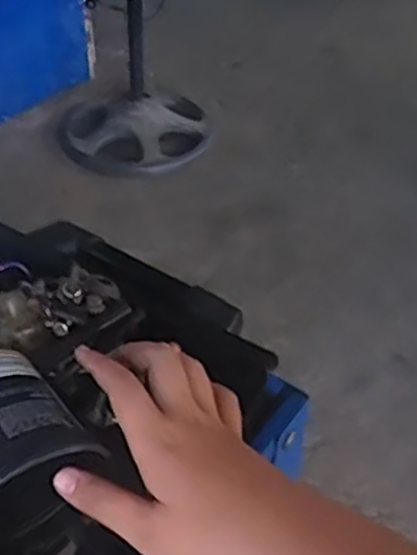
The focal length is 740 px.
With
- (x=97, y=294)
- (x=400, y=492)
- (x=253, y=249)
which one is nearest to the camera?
(x=97, y=294)

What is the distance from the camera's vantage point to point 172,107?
1.978 meters

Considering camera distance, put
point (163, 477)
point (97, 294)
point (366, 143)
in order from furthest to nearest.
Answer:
1. point (366, 143)
2. point (97, 294)
3. point (163, 477)

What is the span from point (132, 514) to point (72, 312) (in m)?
0.156

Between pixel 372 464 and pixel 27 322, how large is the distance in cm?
93.9

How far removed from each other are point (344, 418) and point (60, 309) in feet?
3.104

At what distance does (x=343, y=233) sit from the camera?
1635 millimetres

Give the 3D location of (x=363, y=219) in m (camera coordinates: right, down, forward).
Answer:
(0.331, -0.127, 1.636)

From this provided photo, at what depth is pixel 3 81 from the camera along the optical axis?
1840 millimetres

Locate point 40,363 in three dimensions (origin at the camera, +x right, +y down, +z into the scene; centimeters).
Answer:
(-11.4, 5.8, 49.1)

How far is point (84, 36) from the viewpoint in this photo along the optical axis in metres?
1.913

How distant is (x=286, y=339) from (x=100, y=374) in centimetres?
115.8

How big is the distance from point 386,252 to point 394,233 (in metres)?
0.044

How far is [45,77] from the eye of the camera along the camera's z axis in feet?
6.260

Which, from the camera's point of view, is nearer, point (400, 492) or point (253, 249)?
point (400, 492)

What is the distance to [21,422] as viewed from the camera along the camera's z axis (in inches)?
15.05

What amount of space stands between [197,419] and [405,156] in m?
1.753

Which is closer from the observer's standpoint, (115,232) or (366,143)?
(115,232)

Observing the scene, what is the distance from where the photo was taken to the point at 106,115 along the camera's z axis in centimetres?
186.0

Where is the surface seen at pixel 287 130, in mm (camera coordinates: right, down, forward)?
(231, -438, 2224)

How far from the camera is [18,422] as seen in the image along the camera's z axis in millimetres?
382

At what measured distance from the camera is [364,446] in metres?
1.306

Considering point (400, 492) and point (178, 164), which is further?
point (178, 164)
